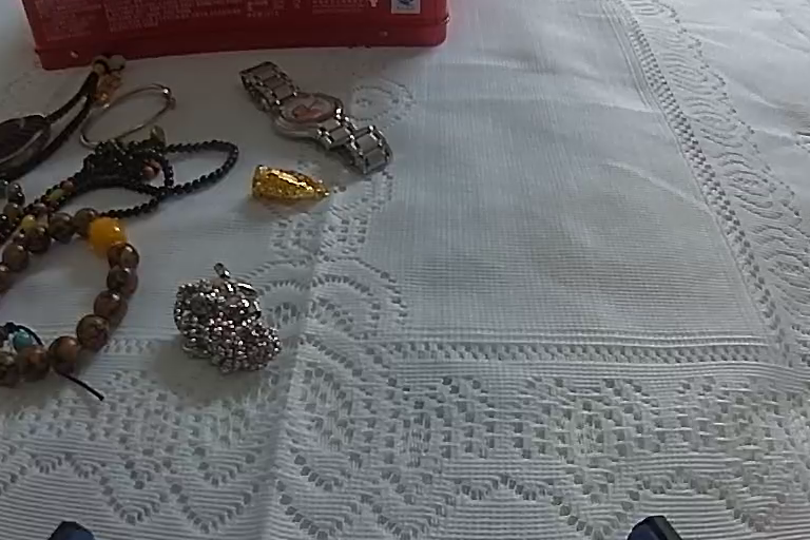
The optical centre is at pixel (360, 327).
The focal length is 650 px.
Q1. What would the coordinates of the silver pendant be in the camera's reference frame (x right, y down, z forward), in millimeters?
A1. -40, -3, 190

Q2. Output the position of the gold charm relative to the camera: x, y, z in millimeters, axes x right, y down, z forward.
A2. -27, -59, 238

Q3. Give the position of the metal watch in the camera frame (x right, y down, z forward), in millimeters.
A3. -18, -94, 263

